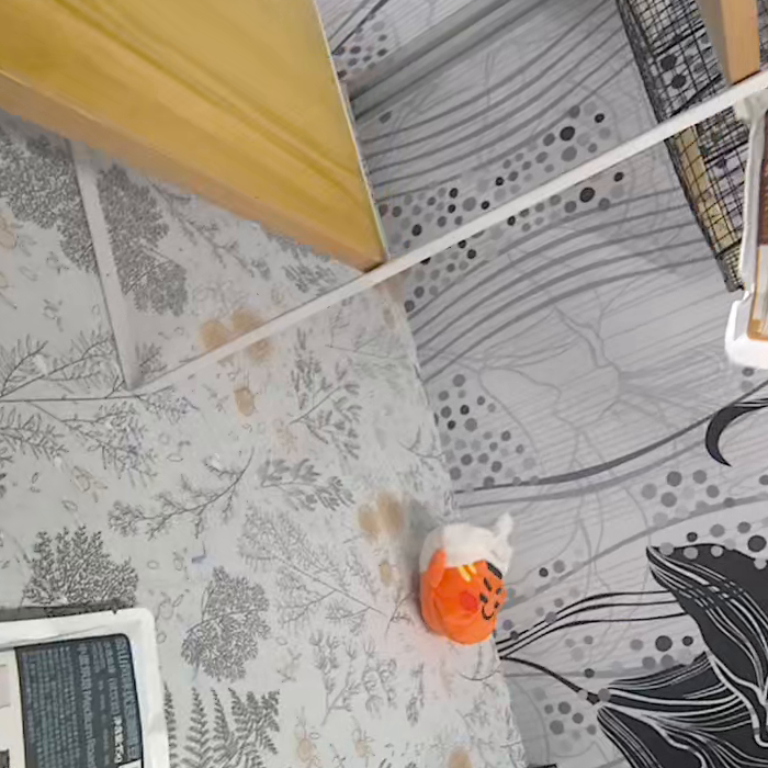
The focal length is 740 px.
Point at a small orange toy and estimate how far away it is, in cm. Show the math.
Location: (469, 551)
Opposite edges: (424, 572), (502, 581)
Span in pixels = √((502 - 424)² + (581 - 572)²) = 79 px
Actual span ≈ 6.6 cm
Distance = focal length · actual span / span in pixels = 740 · 6.6 / 79 = 61.8 cm
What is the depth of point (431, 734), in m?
0.58
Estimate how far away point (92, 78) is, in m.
0.20
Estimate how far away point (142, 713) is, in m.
0.33
